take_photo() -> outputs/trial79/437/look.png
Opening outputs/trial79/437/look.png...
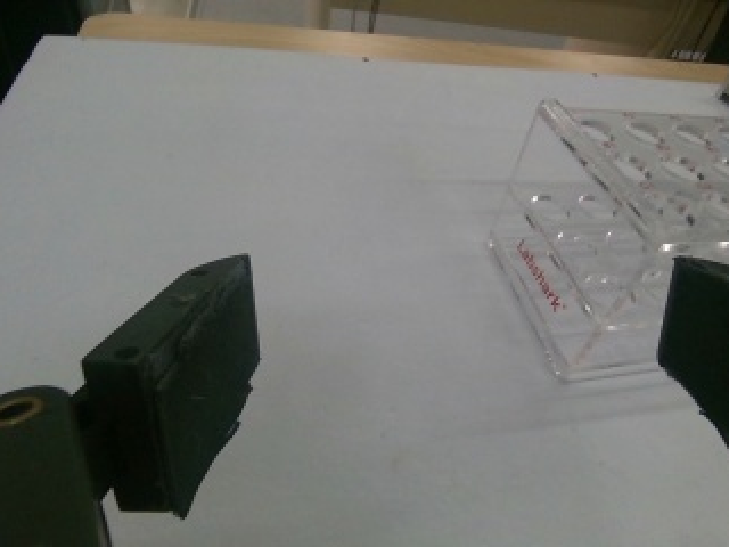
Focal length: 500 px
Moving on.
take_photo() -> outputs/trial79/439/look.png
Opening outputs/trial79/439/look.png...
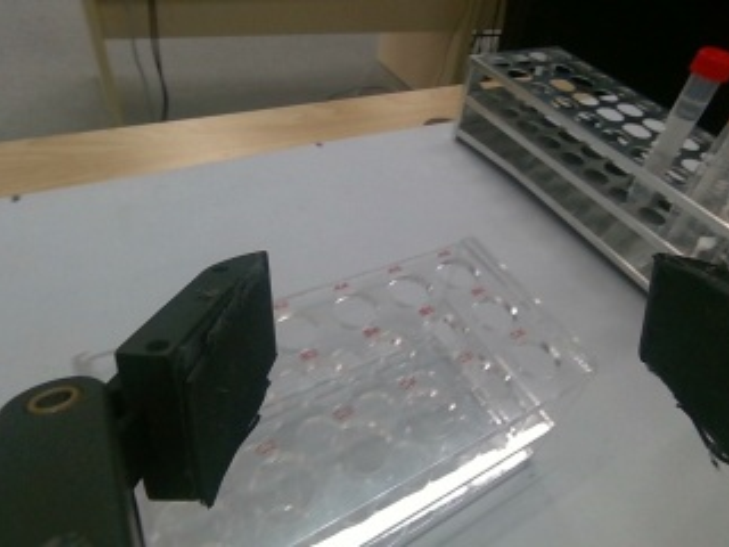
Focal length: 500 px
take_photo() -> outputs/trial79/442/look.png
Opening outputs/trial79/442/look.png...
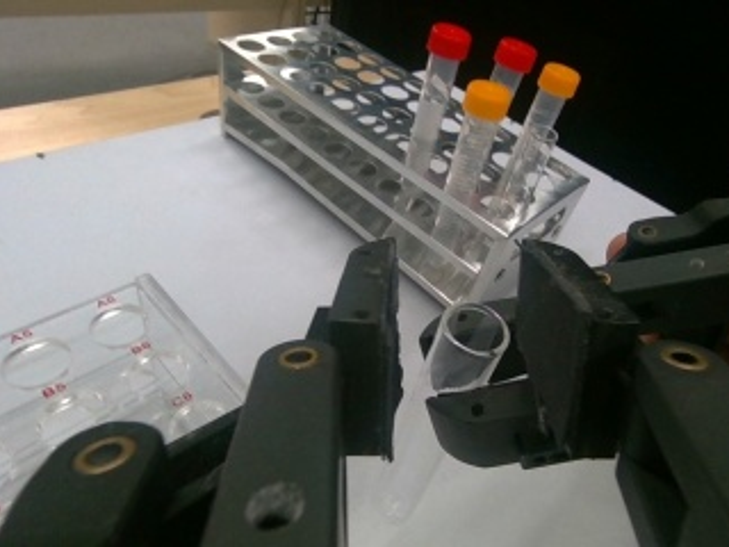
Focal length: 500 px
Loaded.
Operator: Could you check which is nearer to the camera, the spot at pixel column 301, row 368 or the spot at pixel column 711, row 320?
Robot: The spot at pixel column 301, row 368
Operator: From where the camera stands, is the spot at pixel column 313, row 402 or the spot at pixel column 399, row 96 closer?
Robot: The spot at pixel column 313, row 402
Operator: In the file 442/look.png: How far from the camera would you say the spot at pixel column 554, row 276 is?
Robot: 8.7 centimetres
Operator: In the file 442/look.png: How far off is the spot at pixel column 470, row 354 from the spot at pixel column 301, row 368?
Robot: 6.0 centimetres
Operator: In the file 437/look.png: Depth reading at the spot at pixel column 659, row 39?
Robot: 159.6 centimetres
